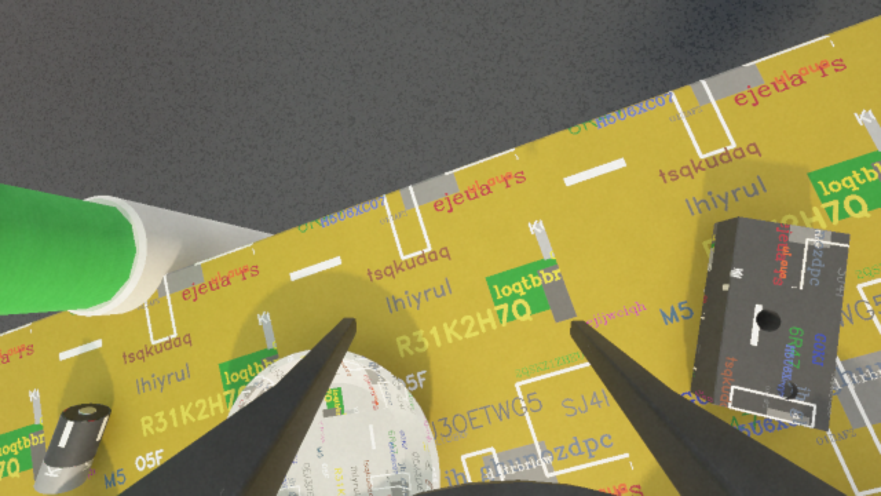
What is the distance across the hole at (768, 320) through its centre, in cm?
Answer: 1.2
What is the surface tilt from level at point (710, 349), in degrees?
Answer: 90
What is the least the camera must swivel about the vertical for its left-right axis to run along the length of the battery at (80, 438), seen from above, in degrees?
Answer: 72
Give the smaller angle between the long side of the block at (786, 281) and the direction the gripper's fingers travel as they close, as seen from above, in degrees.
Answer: 79
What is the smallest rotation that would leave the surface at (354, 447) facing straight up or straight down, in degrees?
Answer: 0
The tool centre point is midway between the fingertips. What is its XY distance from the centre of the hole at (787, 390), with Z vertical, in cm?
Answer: 16.9
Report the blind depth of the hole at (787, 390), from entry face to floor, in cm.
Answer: 0.3
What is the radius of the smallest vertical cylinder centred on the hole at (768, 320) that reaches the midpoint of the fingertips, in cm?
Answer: 16.0
